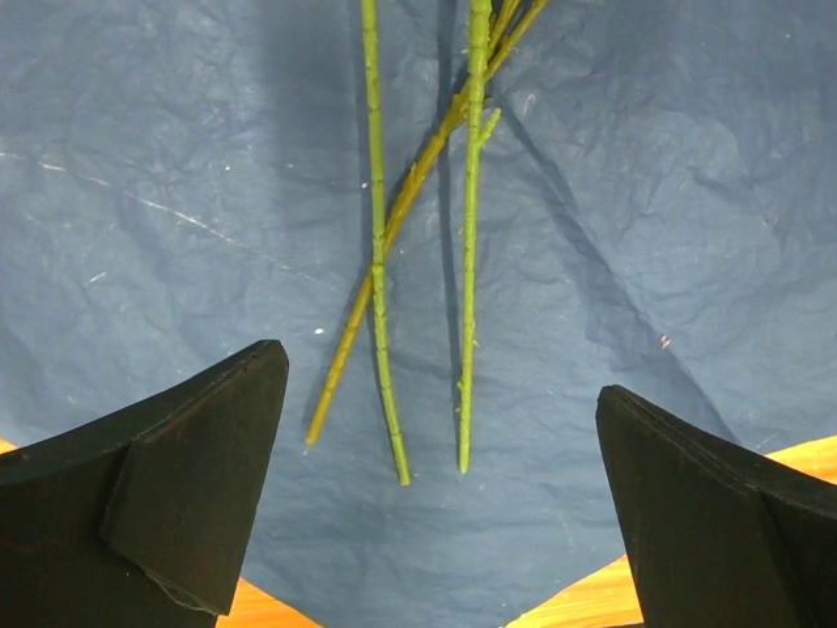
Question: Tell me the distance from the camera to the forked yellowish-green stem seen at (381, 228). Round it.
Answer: 23 centimetres.

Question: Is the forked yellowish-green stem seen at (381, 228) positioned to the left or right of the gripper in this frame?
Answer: Left.

